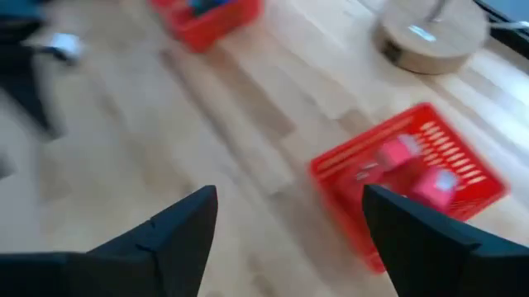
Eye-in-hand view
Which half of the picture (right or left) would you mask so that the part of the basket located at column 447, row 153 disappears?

right

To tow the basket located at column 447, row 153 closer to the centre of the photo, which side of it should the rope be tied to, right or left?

left

